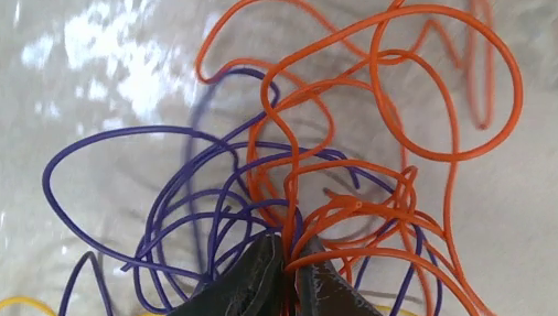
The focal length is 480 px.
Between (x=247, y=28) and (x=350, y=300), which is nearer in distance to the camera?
(x=350, y=300)

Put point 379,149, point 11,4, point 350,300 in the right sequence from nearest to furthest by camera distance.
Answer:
point 350,300 → point 11,4 → point 379,149

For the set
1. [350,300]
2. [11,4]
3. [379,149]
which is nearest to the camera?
[350,300]

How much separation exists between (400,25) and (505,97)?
5.1 centimetres

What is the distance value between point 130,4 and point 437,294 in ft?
0.522

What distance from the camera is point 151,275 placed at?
0.574 feet

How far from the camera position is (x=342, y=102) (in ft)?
0.556

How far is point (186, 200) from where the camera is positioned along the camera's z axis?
0.171 meters

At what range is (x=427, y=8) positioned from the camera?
0.509 ft

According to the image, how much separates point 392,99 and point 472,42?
1.43 inches

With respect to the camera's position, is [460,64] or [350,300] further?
[460,64]

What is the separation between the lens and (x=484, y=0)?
0.166m

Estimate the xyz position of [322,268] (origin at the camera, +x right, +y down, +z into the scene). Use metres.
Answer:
(0.010, 0.026, 0.110)

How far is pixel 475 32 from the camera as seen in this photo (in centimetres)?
16.9

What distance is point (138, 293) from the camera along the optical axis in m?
0.176

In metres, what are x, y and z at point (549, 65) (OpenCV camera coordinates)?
(0.104, -0.036, 0.174)

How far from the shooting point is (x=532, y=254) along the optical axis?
0.632 ft

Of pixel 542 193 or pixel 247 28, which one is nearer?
pixel 247 28

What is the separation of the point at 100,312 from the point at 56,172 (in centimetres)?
5.4

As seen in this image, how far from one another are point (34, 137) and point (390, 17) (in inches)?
4.90

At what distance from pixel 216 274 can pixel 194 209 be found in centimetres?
2.6

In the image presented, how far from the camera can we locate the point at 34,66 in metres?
0.156

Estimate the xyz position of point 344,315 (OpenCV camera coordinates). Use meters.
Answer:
(0.012, 0.028, 0.082)
